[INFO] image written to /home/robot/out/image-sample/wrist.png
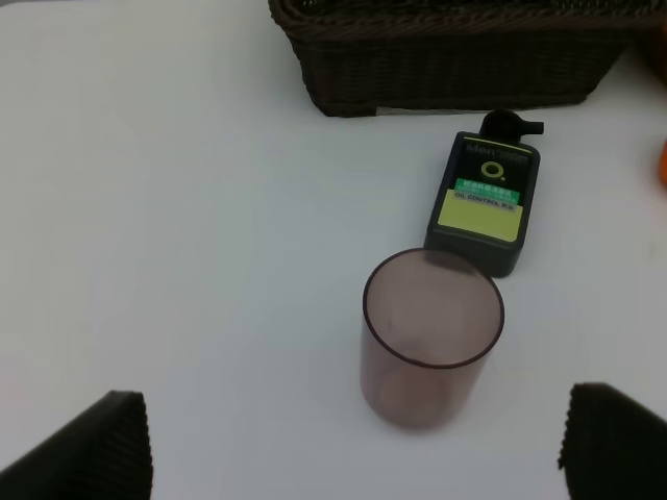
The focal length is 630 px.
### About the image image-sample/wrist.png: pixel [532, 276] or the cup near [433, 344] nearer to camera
the cup near [433, 344]

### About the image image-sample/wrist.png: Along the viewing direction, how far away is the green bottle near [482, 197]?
roughly 436 millimeters

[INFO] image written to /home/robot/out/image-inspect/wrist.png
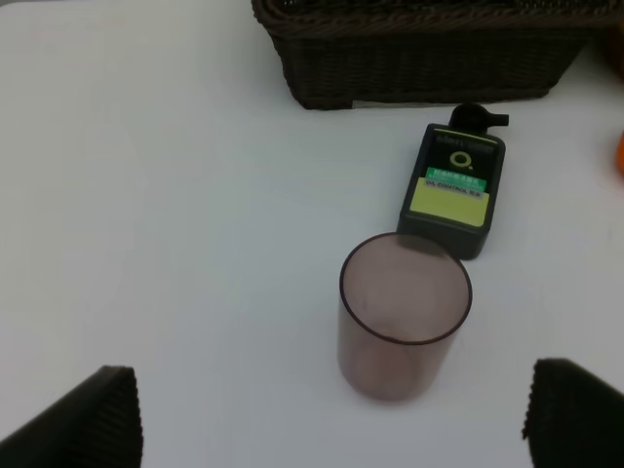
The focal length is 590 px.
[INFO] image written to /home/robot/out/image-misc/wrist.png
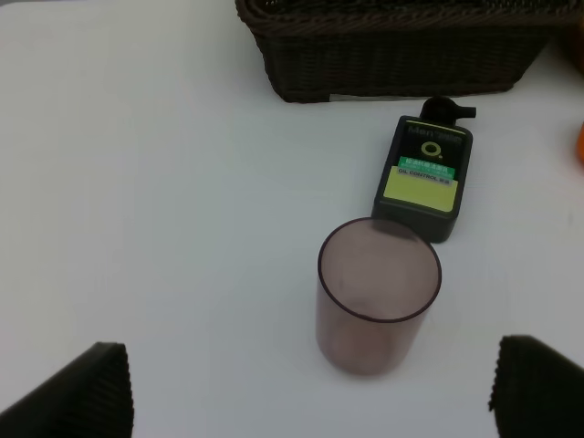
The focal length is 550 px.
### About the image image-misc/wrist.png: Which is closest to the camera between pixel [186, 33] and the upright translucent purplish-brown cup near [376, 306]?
the upright translucent purplish-brown cup near [376, 306]

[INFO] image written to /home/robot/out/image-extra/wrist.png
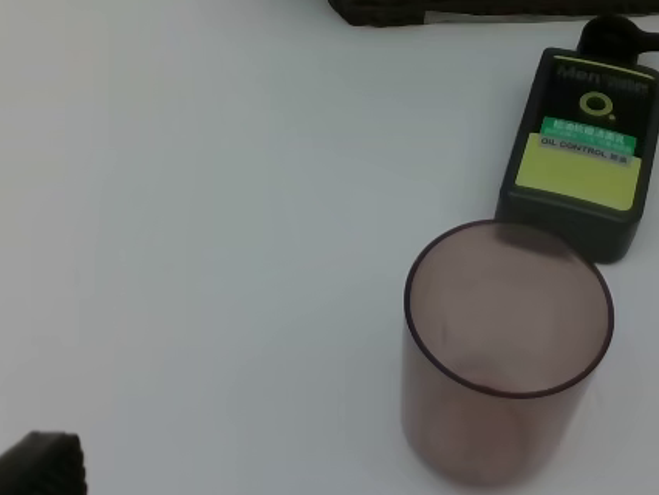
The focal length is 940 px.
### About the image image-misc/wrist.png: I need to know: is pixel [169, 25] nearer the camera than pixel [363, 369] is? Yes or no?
no

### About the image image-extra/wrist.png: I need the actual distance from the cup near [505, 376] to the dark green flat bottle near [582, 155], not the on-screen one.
roughly 112 millimeters

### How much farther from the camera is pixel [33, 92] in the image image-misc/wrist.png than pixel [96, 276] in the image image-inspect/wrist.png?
107 millimeters

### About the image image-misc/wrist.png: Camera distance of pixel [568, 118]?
roughly 532 millimeters

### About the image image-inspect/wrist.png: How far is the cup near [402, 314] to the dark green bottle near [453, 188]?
roughly 110 millimeters

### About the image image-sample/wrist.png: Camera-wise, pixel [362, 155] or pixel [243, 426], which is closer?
pixel [243, 426]

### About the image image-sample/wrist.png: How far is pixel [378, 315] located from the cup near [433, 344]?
roughly 56 millimeters

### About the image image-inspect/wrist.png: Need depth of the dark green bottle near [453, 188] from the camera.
roughly 434 millimeters

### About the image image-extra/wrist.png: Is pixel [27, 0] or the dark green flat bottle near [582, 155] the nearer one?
the dark green flat bottle near [582, 155]

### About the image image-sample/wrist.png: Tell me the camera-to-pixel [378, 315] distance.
roughly 346 millimeters

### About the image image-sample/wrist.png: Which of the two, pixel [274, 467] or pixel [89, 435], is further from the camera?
pixel [274, 467]

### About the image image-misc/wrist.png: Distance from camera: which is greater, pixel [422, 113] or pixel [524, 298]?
pixel [422, 113]

